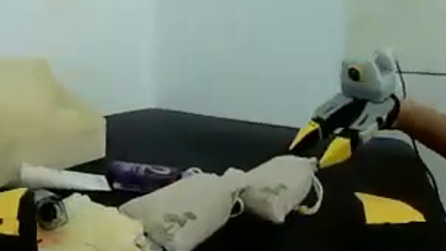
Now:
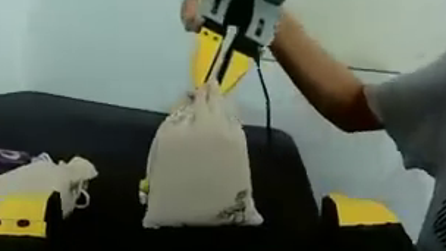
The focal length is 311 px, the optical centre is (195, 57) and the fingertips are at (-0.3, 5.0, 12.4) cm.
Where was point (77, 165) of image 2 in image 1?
[231, 176]
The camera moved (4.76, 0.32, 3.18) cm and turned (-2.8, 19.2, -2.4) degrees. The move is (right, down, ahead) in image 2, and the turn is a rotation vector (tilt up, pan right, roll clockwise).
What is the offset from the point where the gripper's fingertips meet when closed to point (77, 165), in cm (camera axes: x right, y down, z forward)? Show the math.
Same point in image 1: (231, 176)
Lens distortion: too large to triangulate
Estimated depth ≈ 27.0 cm
Right of the camera ≈ -11.3 cm
Down from the camera ≈ 10.3 cm
Offset = (right, down, depth) − fingertips = (-11.3, 10.3, 27.0) − (-0.3, 5.0, 12.4) = (-11.0, 5.3, 14.6) cm
Would closing now pinch that exact spot? no
